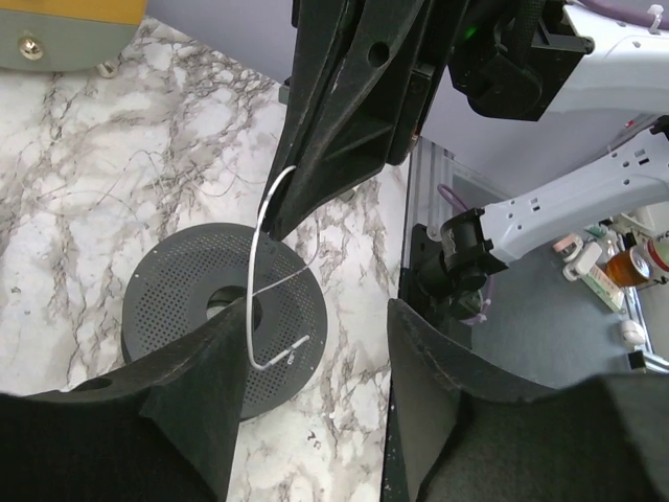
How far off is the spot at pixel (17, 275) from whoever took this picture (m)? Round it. 0.39 metres
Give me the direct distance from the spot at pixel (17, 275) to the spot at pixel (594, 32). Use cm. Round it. 52 centimetres
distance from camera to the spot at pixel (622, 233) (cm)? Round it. 97 centimetres
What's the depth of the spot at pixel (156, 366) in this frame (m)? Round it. 0.09 metres
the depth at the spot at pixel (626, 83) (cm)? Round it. 28 centimetres
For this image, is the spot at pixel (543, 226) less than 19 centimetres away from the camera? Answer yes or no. no
